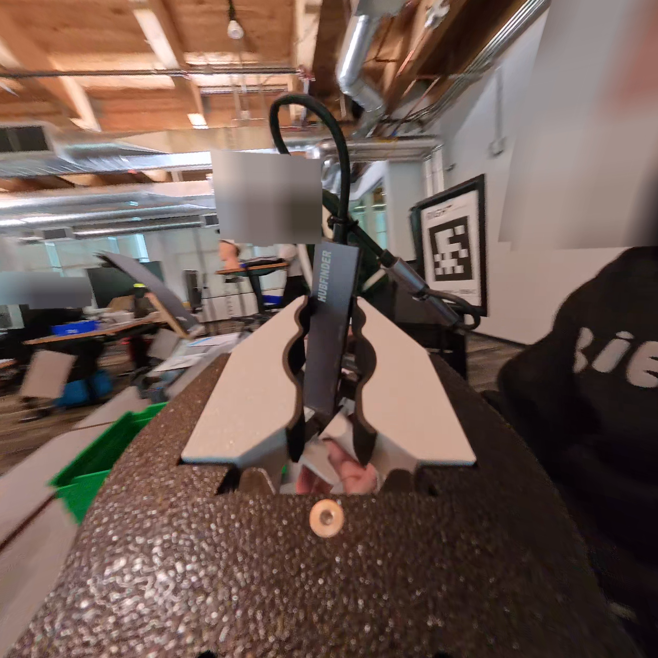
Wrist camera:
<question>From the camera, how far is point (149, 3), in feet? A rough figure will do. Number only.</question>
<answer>6</answer>
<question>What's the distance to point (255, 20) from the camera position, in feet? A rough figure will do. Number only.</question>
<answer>9</answer>
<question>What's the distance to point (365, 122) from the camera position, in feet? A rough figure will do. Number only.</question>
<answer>11</answer>
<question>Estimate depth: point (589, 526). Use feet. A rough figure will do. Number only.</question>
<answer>1</answer>
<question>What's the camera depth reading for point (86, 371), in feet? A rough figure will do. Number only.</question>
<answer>9</answer>
